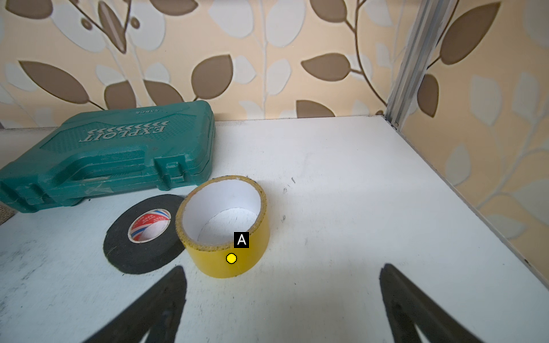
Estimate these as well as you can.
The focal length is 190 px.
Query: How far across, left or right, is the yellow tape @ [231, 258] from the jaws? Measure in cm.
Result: Left 4.4cm.
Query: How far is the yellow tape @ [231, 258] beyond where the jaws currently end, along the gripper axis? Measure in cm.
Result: 6.1cm.
